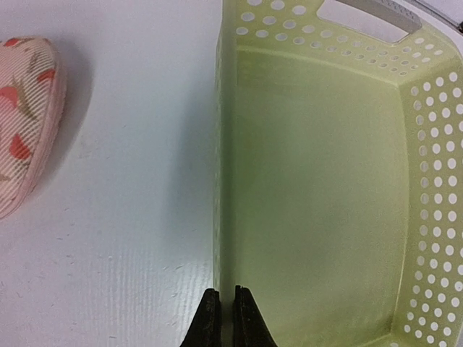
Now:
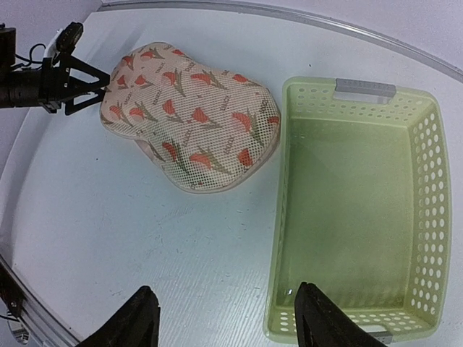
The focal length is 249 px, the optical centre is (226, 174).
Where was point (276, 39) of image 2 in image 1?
out of view
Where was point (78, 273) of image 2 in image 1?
out of view
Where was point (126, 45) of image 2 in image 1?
out of view
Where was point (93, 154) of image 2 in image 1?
out of view
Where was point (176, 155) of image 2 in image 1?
out of view
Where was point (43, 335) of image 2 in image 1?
out of view
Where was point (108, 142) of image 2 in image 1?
out of view
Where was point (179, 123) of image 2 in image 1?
out of view
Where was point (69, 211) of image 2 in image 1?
out of view
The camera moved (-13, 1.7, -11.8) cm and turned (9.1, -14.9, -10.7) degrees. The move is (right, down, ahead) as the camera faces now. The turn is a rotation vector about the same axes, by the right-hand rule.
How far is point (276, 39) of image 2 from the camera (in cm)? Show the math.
Same point in image 1: out of view, so can't triangulate
Depth by eye ≈ 38.7 cm
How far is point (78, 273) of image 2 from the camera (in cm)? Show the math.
Same point in image 1: out of view, so can't triangulate
Depth by eye ≈ 35.8 cm
